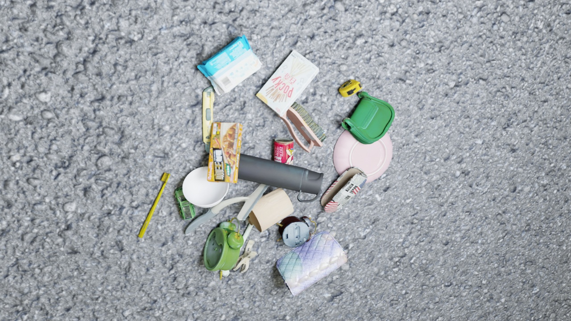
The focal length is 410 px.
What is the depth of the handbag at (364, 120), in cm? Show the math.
Edges: (383, 100), (359, 142)
Actual size across the view ~ 13.3 cm
Size in pixels = sqrt((383 - 359)**2 + (142 - 100)**2) = 48 px
Distance from the camera = focal length * actual size / size in pixels = 410 * 13.3 / 48 = 113.6 cm
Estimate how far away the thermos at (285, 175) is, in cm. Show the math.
Edges: (238, 168), (321, 190)
Actual size across the view ~ 22.3 cm
Size in pixels = sqrt((321 - 238)**2 + (190 - 168)**2) = 86 px
Distance from the camera = focal length * actual size / size in pixels = 410 * 22.3 / 86 = 106.3 cm
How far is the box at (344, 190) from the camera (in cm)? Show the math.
Edges: (361, 170), (323, 210)
Actual size across the view ~ 15.8 cm
Size in pixels = sqrt((361 - 323)**2 + (210 - 170)**2) = 55 px
Distance from the camera = focal length * actual size / size in pixels = 410 * 15.8 / 55 = 117.8 cm
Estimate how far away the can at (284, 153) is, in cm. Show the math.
Edges: (284, 138), (284, 163)
Actual size across the view ~ 7.0 cm
Size in pixels = 163 - 138 = 25 px
Distance from the camera = focal length * actual size / size in pixels = 410 * 7.0 / 25 = 114.8 cm
